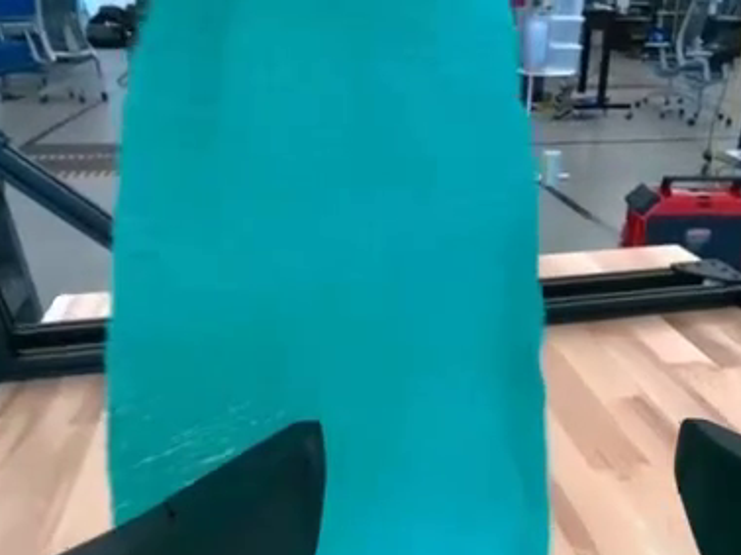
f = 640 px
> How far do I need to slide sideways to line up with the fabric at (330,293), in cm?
Left 3.3 cm.
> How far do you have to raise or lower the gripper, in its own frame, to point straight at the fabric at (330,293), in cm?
Up 2.1 cm.
